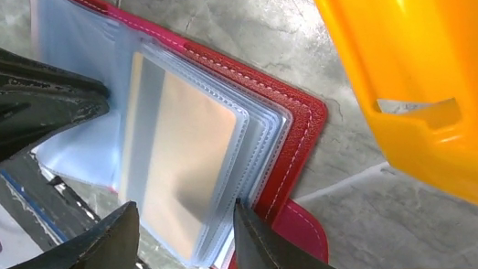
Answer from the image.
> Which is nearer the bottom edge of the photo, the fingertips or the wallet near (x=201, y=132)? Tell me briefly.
The fingertips are nearer the bottom of the photo than the wallet near (x=201, y=132).
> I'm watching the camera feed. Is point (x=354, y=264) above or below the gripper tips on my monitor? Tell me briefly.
Point (x=354, y=264) appears below the gripper tips in the 2D image.
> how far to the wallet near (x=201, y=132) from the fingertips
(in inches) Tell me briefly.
About 1.4 in straight-line.
